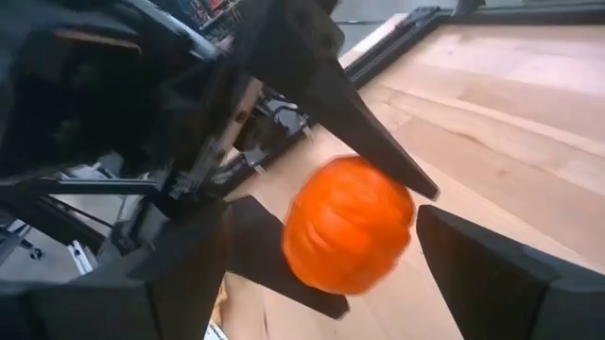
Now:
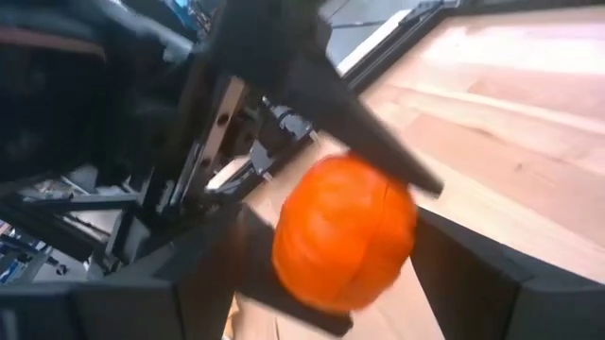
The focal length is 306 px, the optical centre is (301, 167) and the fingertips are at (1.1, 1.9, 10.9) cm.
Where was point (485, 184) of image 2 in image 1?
[470, 187]
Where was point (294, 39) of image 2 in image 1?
[317, 49]
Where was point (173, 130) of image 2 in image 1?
[195, 124]
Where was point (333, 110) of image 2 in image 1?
[346, 113]
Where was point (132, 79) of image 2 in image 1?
[162, 75]
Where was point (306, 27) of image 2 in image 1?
[325, 38]
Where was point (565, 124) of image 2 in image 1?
[545, 135]
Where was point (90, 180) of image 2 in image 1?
[115, 167]
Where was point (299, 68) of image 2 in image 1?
[319, 76]
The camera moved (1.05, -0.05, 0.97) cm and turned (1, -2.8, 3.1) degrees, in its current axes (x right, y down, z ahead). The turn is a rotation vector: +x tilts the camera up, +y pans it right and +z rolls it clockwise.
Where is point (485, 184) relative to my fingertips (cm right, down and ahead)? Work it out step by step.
Same point in image 1: (470, 187)
Lens distortion: small
Corrected for the turn = (470, 187) rotated by (-1, 2.8, -3.1) degrees = (491, 183)
Disparity in x = 491 - 485 = 6 px, too small to triangulate
Depth by eye: about 26.8 cm
Right of the camera: about 16.3 cm
Down from the camera: about 1.5 cm
Offset = (right, down, depth) - fingertips = (16.3, 1.5, 26.8) - (1.1, 1.9, 10.9) = (15.2, -0.4, 15.9) cm
Would closing now pinch that exact spot? no
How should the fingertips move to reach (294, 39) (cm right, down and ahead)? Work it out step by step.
Same point in image 1: (317, 49)
Lens distortion: small
Corrected for the turn = (317, 49) rotated by (-1, 2.8, -3.1) degrees = (326, 54)
Disparity in x = 326 - 294 = 32 px
Pixels from centre = 326 - 301 = 25 px
Depth = (focal length * move right - pixels from centre * move ahead) / disparity = (306 * 1.05 - 25 * 0.97) / 32 = (321.3 - 24.25) / 32 = 297.05 / 32 = 9.3 cm
Right of the camera = (x - centre x) * depth / focal length = (294 - 301) * 9.3 / 306 = -0.2 cm
Down from the camera = (y - centre y) * depth / focal length = (39 - 167) * 9.3 / 306 = -3.9 cm
Offset = (right, down, depth) - fingertips = (-0.2, -3.9, 9.3) - (1.1, 1.9, 10.9) = (-1.3, -5.8, -1.6) cm
Would closing now pinch that exact spot? no
